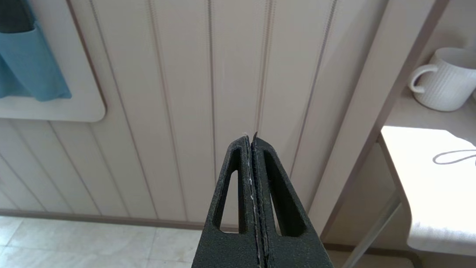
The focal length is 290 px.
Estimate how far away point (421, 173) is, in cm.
44.6
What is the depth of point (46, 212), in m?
1.121
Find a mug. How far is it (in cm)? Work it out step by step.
Location: (454, 71)
Endpoints: (429, 62), (470, 93)
Span in the image = √((470 - 429)² + (93 - 62)²) = 51 px
Real span ≈ 9.4 cm
Distance from the camera = focal length · real span / span in the image = 290 · 9.4 / 51 = 53.5 cm
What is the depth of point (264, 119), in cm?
73.9
